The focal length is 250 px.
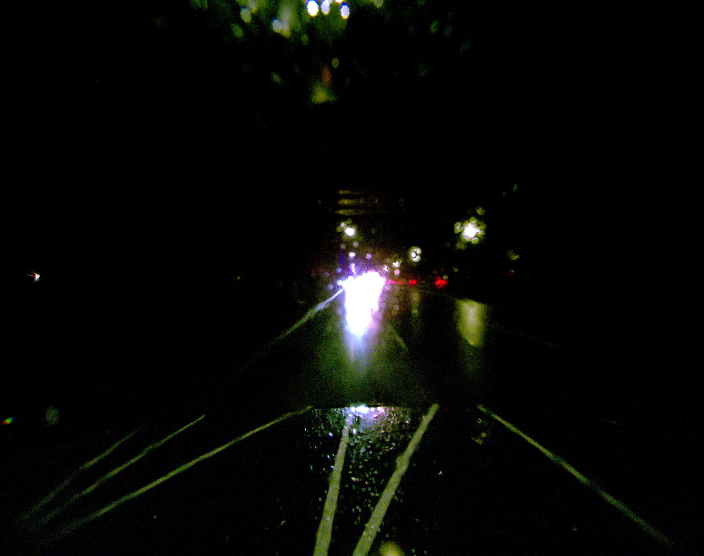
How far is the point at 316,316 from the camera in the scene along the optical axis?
11.3 meters

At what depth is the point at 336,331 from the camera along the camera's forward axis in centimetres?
779

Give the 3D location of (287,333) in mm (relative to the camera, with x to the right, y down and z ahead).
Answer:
(-1874, 1502, 7006)

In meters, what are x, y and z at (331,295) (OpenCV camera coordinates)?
(-1.94, 1.31, 21.70)

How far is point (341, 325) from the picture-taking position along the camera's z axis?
8.75m

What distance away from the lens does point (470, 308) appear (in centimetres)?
1214

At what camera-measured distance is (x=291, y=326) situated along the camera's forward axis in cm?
792

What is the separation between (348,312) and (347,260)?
4753 cm

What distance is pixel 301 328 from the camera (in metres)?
8.40

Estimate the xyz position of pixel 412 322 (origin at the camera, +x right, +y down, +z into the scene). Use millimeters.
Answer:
(2194, 1550, 9095)

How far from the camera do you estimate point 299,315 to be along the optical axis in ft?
33.1

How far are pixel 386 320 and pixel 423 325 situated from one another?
1.65 meters

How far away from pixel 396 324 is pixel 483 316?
3806 mm

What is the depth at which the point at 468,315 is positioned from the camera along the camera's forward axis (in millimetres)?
10328

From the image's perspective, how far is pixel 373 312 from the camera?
12.0m

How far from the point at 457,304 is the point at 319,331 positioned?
376 inches
